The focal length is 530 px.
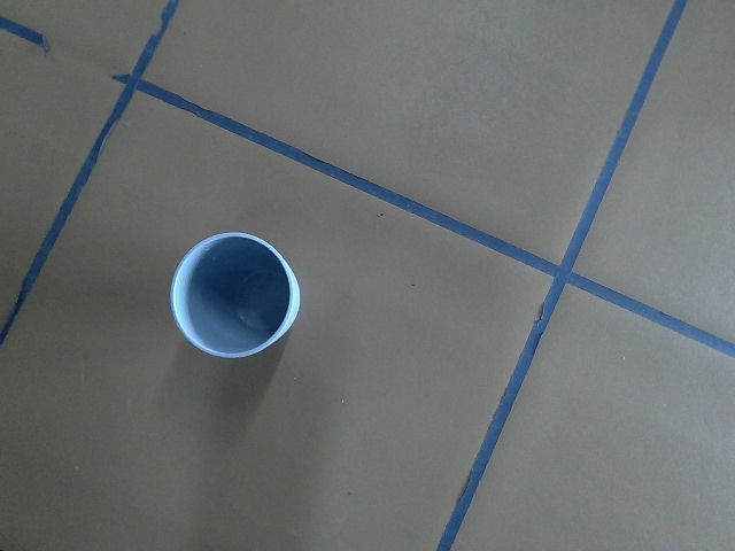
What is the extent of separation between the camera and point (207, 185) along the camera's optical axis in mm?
448

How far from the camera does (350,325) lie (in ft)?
1.440

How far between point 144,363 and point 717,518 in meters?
0.482

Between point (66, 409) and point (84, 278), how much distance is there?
0.353 feet

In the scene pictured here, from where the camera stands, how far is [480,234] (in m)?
0.445

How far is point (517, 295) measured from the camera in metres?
0.441

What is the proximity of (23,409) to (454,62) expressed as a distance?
18.17 inches

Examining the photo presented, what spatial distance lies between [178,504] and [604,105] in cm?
48.6

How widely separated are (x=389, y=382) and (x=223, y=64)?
0.306 metres

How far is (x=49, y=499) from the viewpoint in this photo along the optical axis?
1.398 feet

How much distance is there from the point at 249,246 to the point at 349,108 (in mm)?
164

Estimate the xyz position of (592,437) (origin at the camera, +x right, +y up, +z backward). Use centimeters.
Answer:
(18.1, -13.4, -43.2)

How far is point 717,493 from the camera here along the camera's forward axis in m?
0.428

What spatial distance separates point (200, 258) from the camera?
0.352 metres

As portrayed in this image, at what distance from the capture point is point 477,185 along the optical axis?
1.474ft

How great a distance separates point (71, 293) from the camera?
1.444ft

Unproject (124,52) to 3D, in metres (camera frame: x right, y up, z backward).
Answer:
(-0.211, 0.192, -0.458)

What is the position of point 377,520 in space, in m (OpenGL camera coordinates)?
(0.007, -0.198, -0.426)
